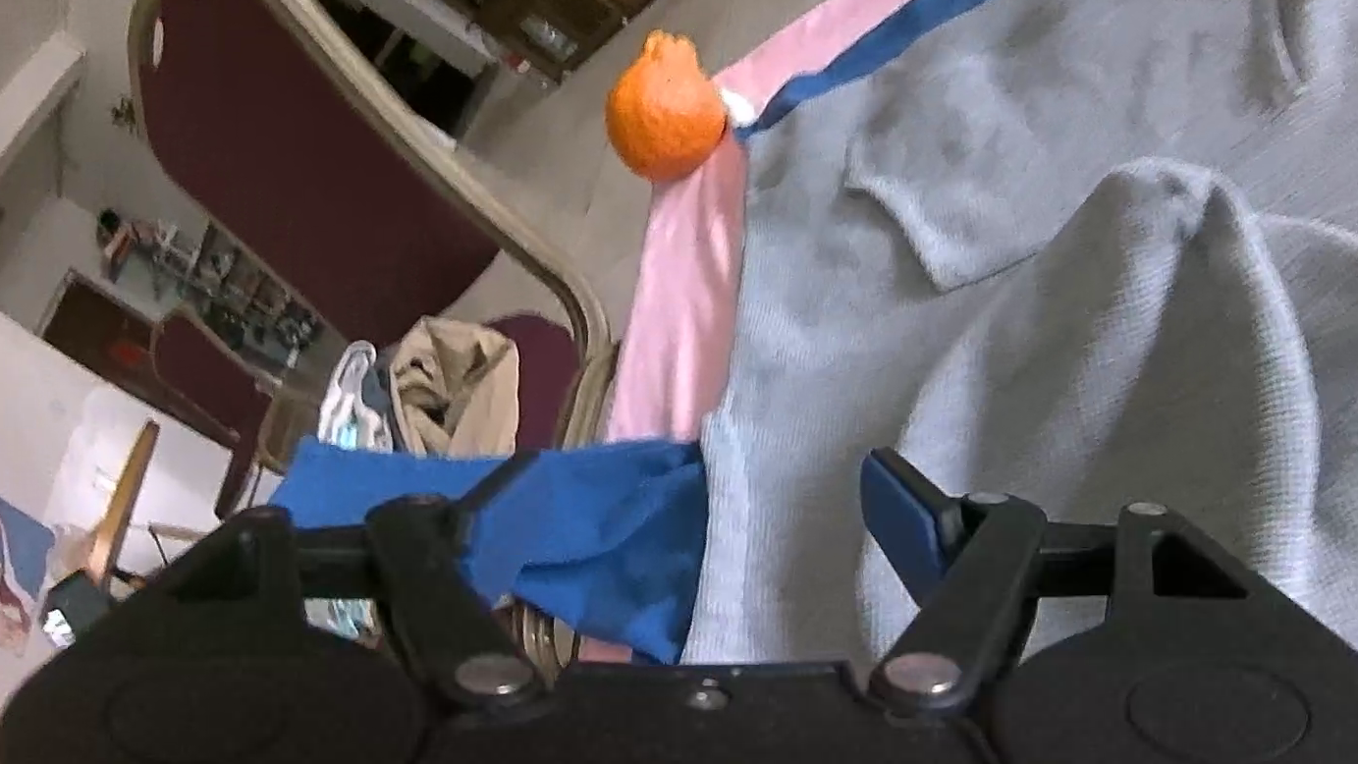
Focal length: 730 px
Q: Is the width of the orange fruit near (664, 118) over 2 in?
A: No
B: Yes
A: B
Q: Which direction in the image, down or up, should the grey knit sweater near (1089, 241) be moved toward the orange fruit near (664, 118)?
A: up
B: down
A: A
Q: To get to the orange fruit near (664, 118) in this view, which way must the grey knit sweater near (1089, 241) slide, left or right?
A: right
B: left
A: B
